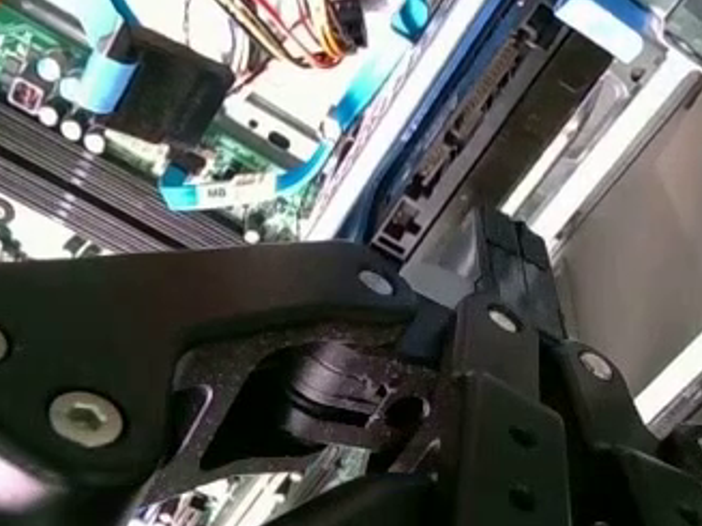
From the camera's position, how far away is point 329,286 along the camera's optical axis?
0.110m

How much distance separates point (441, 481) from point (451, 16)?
4.43 inches

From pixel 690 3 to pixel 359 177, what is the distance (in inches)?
2.99

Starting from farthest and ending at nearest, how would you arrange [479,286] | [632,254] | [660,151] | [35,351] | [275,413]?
1. [660,151]
2. [632,254]
3. [479,286]
4. [275,413]
5. [35,351]

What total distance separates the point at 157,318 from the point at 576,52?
108mm

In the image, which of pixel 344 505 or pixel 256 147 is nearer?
pixel 344 505

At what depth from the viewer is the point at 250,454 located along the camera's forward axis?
0.108 m

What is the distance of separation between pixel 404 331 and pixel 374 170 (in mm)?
76

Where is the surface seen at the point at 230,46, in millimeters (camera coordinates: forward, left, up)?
(310, 42, 76)

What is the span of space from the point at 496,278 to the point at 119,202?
0.235m

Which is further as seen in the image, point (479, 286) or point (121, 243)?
point (121, 243)

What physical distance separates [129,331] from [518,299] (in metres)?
0.075

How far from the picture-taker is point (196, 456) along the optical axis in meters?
0.101

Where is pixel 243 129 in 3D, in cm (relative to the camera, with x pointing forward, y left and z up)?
(34.0, 4.1, 5.1)

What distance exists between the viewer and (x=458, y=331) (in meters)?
0.118

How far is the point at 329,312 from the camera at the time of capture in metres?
0.106

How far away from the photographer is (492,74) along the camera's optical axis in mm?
169

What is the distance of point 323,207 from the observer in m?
0.207

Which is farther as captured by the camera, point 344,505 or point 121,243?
point 121,243

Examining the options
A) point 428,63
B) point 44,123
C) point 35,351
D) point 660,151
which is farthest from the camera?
point 44,123

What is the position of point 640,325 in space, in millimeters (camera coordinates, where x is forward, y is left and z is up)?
(251, -88, -19)

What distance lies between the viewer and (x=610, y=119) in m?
0.170

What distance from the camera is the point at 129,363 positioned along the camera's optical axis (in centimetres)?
8.1
